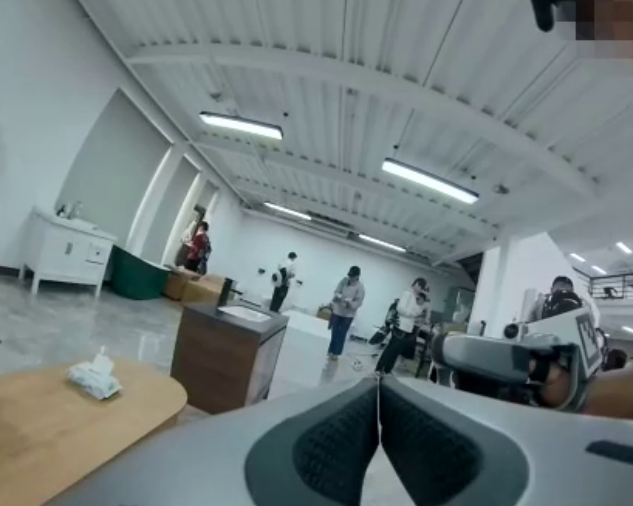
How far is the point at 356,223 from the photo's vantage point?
4.987 meters

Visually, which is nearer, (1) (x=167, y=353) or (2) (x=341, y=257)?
(1) (x=167, y=353)

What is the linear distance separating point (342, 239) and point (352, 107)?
3160mm

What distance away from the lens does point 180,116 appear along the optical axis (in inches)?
133.24

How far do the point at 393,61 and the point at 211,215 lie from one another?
4.896 meters

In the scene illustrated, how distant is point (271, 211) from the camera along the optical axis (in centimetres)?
540.2

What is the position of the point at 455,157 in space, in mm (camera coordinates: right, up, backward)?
(1518, 1134, -2246)

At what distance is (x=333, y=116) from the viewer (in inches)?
98.89

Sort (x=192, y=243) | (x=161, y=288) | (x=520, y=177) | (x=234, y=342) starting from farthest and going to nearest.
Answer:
(x=192, y=243) > (x=161, y=288) > (x=520, y=177) > (x=234, y=342)

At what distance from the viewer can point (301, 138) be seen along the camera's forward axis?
319.3cm

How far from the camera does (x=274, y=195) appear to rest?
5267 mm

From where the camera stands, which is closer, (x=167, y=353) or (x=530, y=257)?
(x=167, y=353)

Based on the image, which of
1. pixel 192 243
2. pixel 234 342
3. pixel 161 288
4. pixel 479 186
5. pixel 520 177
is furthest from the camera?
pixel 192 243

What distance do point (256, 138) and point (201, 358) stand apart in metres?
3.348

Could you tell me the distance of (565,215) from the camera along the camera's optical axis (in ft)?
5.780

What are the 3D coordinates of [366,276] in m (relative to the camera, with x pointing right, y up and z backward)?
(1.058, -0.502, -4.979)

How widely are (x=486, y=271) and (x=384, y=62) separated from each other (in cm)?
369.0

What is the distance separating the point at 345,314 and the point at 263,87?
10.512 ft

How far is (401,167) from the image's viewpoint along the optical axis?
7.787 feet

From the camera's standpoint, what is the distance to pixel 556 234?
8.159ft

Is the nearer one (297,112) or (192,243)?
(297,112)

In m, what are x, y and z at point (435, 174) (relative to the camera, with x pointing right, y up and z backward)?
(1.502, 1.067, -2.708)

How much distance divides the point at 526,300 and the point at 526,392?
3950mm
